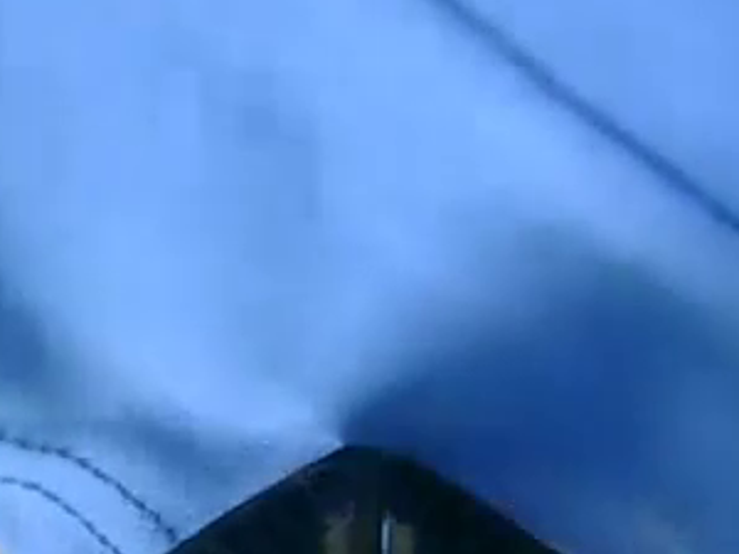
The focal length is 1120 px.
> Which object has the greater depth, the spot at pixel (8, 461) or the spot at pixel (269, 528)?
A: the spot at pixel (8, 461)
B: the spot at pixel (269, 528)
A
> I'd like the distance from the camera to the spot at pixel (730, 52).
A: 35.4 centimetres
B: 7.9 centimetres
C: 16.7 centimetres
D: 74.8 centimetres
B
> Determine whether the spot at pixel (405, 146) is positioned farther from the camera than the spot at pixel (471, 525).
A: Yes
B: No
B
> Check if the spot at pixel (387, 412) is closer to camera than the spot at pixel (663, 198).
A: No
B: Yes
A
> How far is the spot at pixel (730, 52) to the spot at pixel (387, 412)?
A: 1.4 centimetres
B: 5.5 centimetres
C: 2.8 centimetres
B
